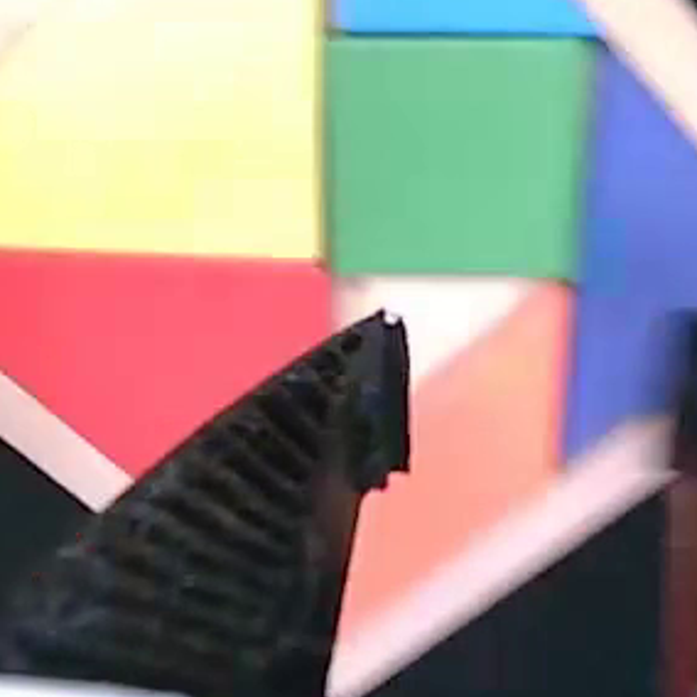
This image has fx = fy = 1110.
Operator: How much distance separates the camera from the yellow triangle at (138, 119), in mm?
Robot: 155 millimetres.
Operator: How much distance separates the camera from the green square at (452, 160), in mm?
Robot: 153 millimetres.
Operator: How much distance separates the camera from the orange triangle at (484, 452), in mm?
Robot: 172 millimetres.
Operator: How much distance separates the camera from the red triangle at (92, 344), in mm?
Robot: 169 millimetres.
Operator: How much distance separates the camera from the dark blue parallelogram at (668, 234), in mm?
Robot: 157 millimetres.
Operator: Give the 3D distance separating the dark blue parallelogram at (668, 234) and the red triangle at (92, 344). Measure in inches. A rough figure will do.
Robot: 3 inches.
